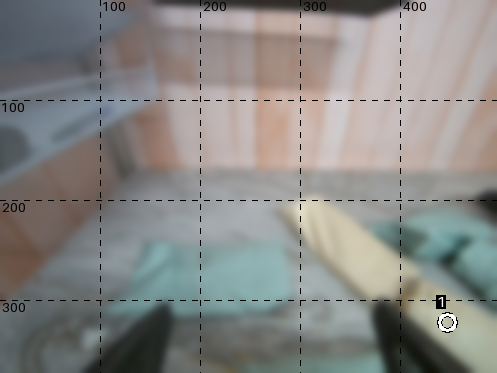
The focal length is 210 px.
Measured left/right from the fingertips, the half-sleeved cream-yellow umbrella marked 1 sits 14.1 cm right.
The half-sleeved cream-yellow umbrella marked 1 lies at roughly 16.8 cm from the camera.
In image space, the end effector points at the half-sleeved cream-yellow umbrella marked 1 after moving down.
